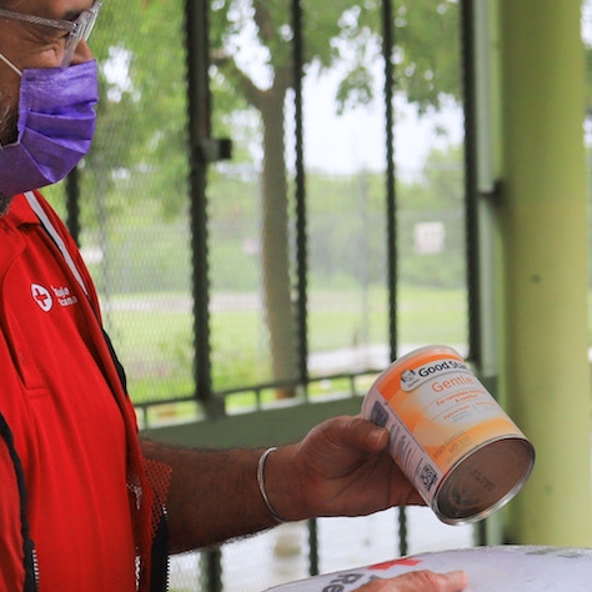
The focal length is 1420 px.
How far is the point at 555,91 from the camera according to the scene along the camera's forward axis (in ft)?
20.9

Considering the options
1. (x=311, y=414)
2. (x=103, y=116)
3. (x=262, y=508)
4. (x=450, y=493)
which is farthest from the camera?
(x=311, y=414)

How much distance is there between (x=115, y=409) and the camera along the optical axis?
184cm

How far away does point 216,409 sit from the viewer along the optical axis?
5.24 meters

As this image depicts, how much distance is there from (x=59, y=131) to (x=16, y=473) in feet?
1.46

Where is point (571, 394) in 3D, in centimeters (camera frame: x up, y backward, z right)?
(-45, -652, 127)

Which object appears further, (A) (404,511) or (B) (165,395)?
(A) (404,511)

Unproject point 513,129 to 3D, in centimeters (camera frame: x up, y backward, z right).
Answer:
(75, -636, 98)

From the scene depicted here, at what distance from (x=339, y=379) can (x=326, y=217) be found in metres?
0.67

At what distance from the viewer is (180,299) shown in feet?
16.9

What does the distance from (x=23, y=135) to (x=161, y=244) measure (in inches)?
132

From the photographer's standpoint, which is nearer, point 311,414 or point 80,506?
point 80,506

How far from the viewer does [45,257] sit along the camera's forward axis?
6.24ft

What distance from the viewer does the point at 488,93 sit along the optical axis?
650 cm

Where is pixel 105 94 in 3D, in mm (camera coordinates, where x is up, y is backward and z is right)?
(673, -4768, -634)

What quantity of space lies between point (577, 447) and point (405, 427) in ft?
16.8

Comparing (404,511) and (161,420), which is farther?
(404,511)

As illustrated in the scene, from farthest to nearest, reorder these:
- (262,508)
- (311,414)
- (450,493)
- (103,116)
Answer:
(311,414) > (103,116) > (262,508) > (450,493)

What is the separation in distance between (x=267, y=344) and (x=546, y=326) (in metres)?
1.54

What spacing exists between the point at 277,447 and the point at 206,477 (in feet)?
0.36

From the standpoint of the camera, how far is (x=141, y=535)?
1848 millimetres

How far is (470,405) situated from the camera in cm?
158

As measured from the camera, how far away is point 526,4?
6.28m
